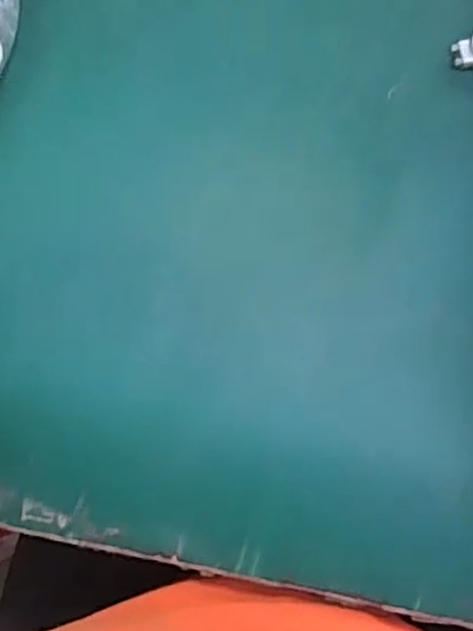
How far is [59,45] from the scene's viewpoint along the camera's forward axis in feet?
1.152

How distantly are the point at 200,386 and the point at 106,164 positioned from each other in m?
0.119

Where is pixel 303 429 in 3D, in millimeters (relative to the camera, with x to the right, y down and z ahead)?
(33, 56, 327)

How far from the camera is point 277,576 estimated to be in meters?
0.311

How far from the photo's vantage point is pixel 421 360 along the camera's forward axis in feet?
1.069

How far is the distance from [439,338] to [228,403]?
0.359 ft

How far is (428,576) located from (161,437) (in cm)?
14.5

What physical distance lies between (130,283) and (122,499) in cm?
10.4

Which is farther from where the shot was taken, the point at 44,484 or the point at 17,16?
the point at 17,16

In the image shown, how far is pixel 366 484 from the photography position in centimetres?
32.2

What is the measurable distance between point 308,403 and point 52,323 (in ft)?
0.429

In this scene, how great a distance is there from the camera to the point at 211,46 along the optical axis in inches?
13.80

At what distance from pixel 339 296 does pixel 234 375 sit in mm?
66

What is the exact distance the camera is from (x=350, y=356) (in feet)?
1.082

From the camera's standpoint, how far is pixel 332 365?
33.0cm

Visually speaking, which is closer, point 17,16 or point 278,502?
point 278,502

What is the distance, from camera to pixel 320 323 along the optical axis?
1.091 ft

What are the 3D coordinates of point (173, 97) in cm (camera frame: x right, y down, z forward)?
(-3.1, -10.9, 34.5)

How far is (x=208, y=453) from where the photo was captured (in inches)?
12.82

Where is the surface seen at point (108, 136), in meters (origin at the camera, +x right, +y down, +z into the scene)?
(-0.062, -0.088, 0.341)
